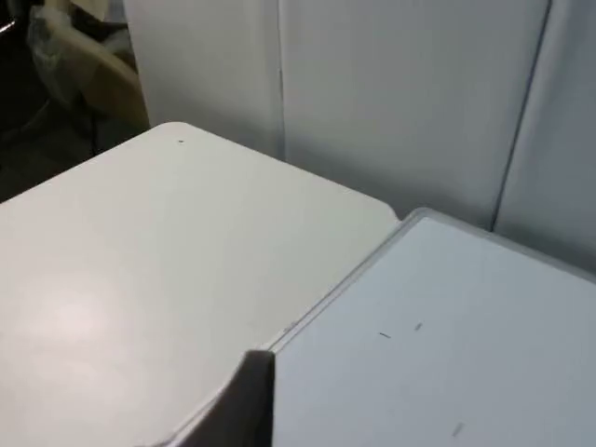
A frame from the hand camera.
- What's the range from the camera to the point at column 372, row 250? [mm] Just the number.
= 768
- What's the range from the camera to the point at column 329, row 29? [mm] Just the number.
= 814
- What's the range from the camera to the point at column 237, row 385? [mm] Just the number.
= 98
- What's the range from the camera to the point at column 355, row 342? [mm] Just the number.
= 641
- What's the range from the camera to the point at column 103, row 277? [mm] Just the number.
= 749
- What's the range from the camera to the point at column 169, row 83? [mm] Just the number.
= 1138
